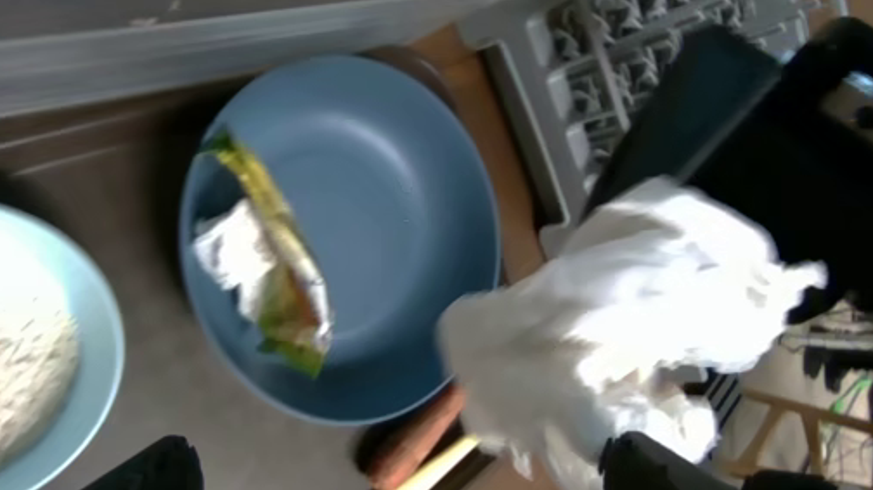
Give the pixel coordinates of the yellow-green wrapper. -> <265, 264>
